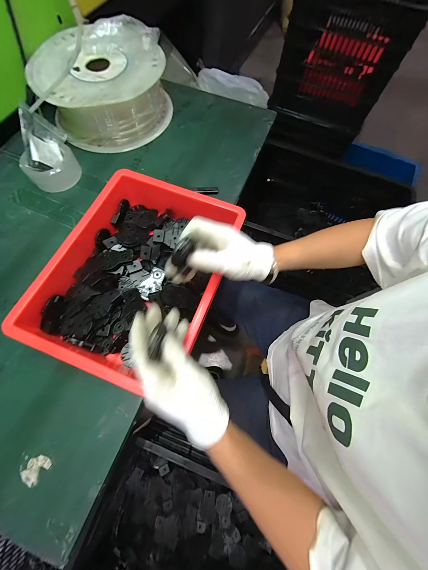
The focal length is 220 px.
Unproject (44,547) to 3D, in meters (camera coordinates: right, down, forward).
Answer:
(-0.222, 0.344, 0.293)

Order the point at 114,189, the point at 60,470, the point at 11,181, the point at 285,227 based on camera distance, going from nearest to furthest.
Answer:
the point at 60,470, the point at 114,189, the point at 11,181, the point at 285,227

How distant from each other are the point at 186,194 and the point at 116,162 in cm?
25.6

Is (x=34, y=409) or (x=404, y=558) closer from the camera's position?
(x=404, y=558)

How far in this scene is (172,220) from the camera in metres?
0.466

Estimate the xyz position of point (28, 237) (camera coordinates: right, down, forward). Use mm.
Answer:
(-390, -100, 470)

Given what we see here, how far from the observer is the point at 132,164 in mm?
552

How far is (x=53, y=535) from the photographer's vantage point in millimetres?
299

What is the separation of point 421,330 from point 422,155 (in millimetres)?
1892

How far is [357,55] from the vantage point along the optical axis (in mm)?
611

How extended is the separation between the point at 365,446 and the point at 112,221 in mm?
494

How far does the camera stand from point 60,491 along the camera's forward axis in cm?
31.8

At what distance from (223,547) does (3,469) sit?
1.750ft

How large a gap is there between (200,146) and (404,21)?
0.541 meters

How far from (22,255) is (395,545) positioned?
0.661 meters

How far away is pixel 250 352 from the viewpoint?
3.297 ft

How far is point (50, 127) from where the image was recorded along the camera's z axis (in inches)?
19.88

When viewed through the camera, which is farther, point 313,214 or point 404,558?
point 313,214

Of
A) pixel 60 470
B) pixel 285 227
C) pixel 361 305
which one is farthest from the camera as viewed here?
pixel 285 227

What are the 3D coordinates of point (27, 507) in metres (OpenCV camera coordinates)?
(-0.255, 0.305, 0.306)

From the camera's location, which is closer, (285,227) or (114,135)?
(114,135)

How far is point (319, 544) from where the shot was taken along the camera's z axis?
230mm

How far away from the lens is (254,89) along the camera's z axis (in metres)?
1.225
